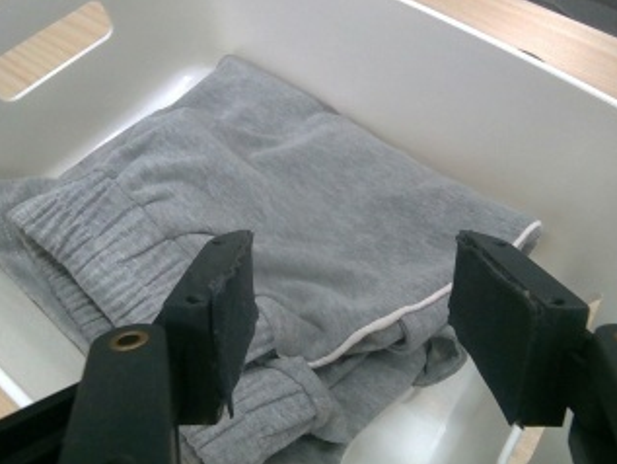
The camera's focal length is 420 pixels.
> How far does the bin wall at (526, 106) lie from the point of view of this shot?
0.183 m or so.
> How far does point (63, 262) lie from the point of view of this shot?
0.188 m or so.
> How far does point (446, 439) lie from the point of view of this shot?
0.190 m or so.
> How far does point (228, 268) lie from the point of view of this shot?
0.082 m or so.
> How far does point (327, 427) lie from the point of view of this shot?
0.157 m or so.
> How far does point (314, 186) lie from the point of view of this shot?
0.224 m or so.
